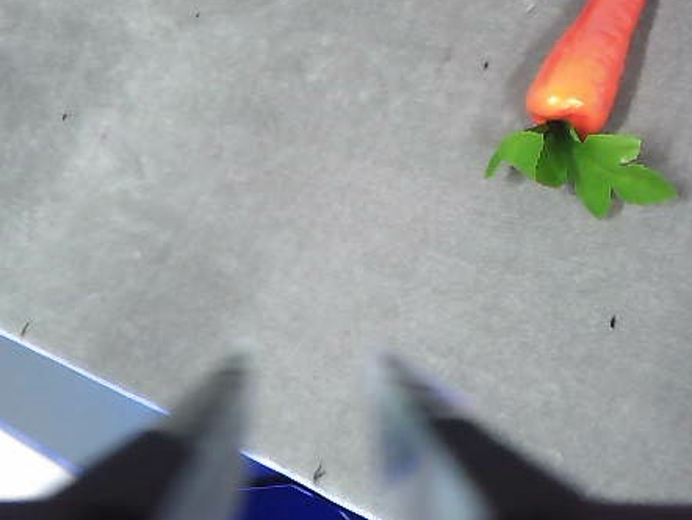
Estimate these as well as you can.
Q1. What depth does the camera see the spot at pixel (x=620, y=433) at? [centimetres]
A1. Close to 33 centimetres.

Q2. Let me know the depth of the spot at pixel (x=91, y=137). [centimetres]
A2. Depth: 49 centimetres.

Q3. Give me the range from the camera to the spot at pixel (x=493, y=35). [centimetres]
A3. Somewhere near 42 centimetres.

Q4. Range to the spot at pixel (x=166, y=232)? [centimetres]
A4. 44 centimetres from the camera.

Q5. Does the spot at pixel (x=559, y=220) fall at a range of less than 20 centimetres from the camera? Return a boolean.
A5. False

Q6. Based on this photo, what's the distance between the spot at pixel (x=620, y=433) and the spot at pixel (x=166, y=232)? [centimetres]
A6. Approximately 28 centimetres.

